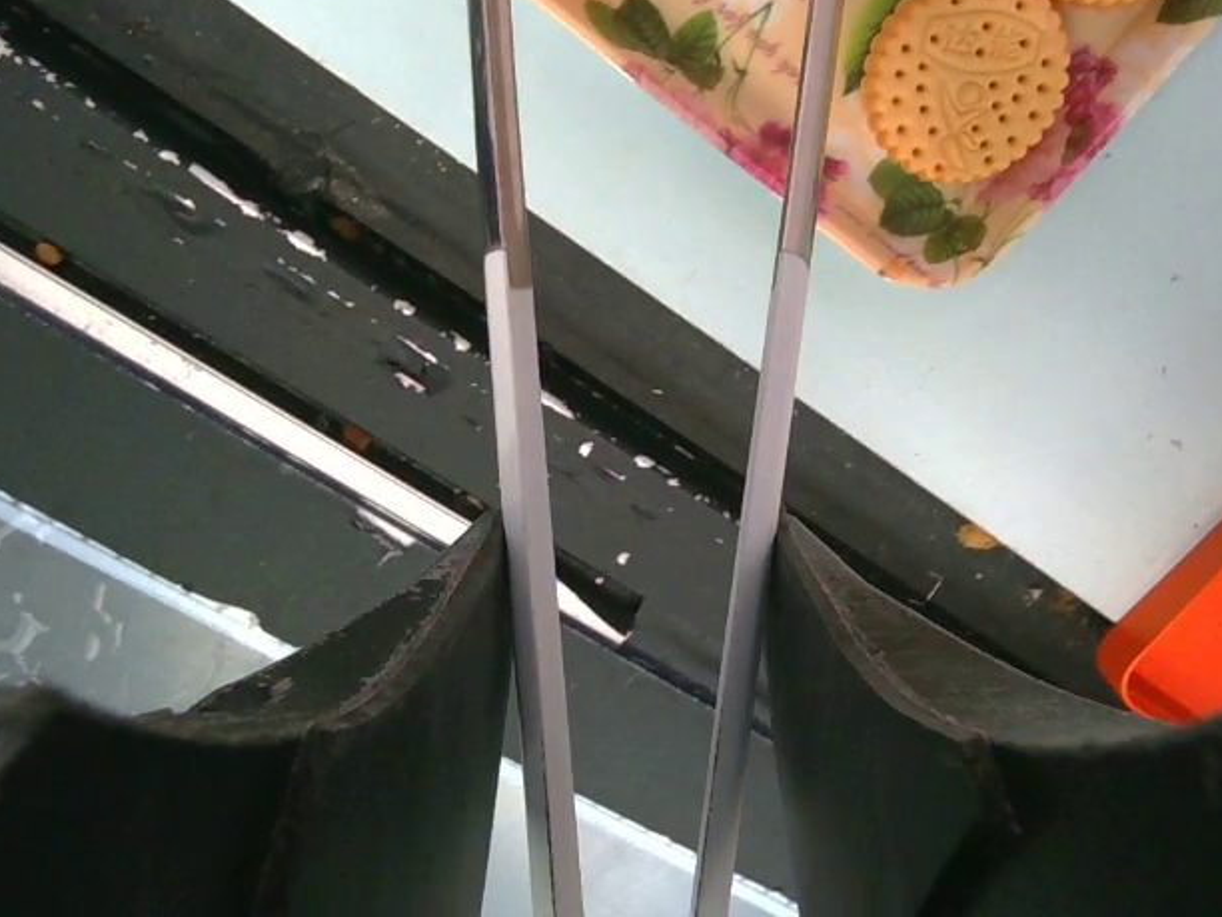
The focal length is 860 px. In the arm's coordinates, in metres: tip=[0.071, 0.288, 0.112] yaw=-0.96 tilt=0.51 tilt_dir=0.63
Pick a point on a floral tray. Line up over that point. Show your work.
Floral tray: pixel (693, 22)
Spot straight below the gripper: (646, 356)
Error right in the image: about 0.011 m
Error up in the image: about 0.087 m
Image right, in the arm's axes = (cos(yaw), sin(yaw)) = (cos(-0.96), sin(-0.96)) = (0.574, -0.819)
Image up, in the arm's axes = (-sin(yaw), cos(yaw)) = (0.819, 0.574)
Move = error right * image right + error up * image up = 0.011 * (0.574, -0.819) + 0.087 * (0.819, 0.574) = (0.078, 0.041) m
Goal = tip + move = (0.071, 0.288) + (0.078, 0.041) = (0.149, 0.329) m
Length of the move = sqrt(0.078^2 + 0.041^2) = 0.088 m
Lined up before the move (within 0.02 m)? 0.088 >= 0.02, so no
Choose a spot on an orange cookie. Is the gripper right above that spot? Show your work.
Orange cookie: pixel (963, 86)
Spot straight below the gripper: (646, 356)
Error right in the image: about 0.075 m
Error up in the image: about 0.073 m
Image right, in the arm's axes = (cos(yaw), sin(yaw)) = (cos(-0.96), sin(-0.96)) = (0.574, -0.819)
Image up, in the arm's axes = (-sin(yaw), cos(yaw)) = (0.819, 0.574)
Move = error right * image right + error up * image up = 0.075 * (0.574, -0.819) + 0.073 * (0.819, 0.574) = (0.103, -0.020) m
Goal = tip + move = (0.071, 0.288) + (0.103, -0.020) = (0.174, 0.268) m
Length of the move = sqrt(0.103^2 + (-0.020)^2) = 0.105 m
Lined up (within 0.02 m)? 0.105 >= 0.02, so no
